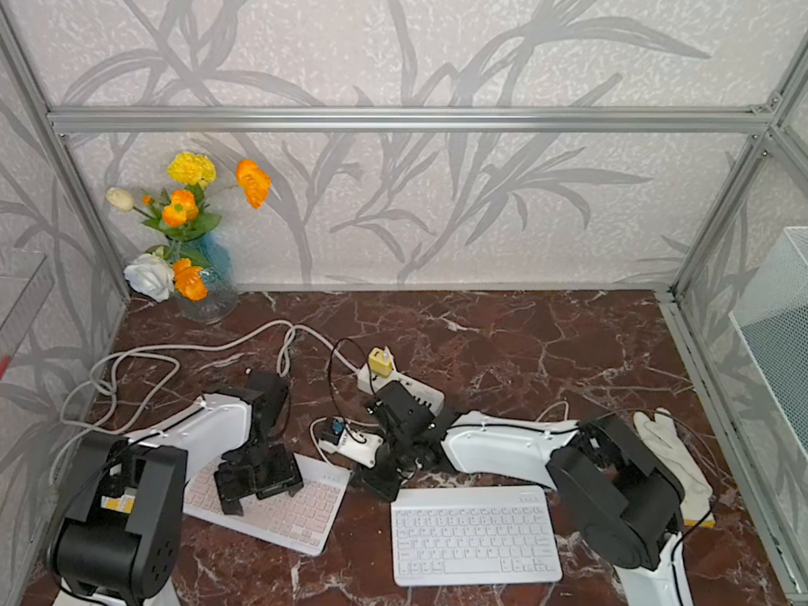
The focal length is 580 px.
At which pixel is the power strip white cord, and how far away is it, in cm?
(271, 323), 116.3 cm
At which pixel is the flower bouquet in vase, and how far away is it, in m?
(190, 267), 0.904 m
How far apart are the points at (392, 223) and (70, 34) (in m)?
0.610
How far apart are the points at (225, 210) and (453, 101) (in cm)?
46.9
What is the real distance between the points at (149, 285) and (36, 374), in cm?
27.6
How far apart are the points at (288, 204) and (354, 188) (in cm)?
13.3
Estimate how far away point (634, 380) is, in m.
1.091
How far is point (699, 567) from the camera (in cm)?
86.6
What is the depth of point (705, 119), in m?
0.955
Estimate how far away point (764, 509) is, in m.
0.962
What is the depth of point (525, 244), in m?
1.204
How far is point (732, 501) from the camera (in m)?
0.937
